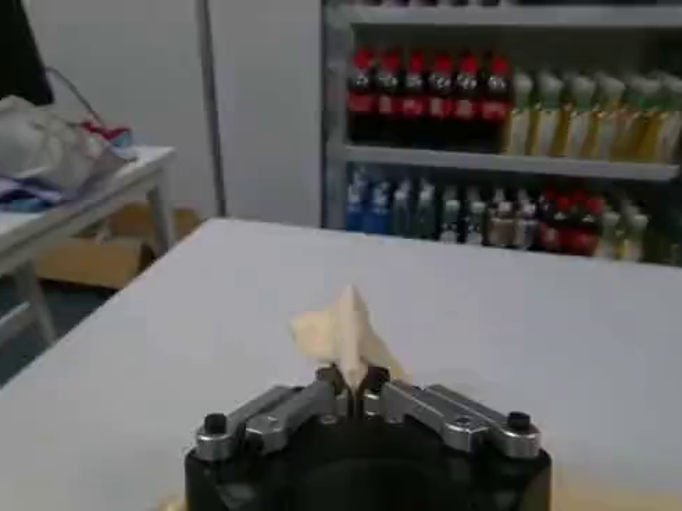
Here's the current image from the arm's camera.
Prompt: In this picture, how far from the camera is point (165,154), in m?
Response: ~1.020 m.

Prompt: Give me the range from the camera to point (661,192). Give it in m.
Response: ~1.280 m.

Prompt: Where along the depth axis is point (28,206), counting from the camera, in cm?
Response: ~68.2 cm.

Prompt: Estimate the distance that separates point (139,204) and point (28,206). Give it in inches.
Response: ~60.9 in.

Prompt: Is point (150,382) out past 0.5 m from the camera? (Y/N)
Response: N.

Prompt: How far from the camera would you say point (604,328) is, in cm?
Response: ~45.9 cm.

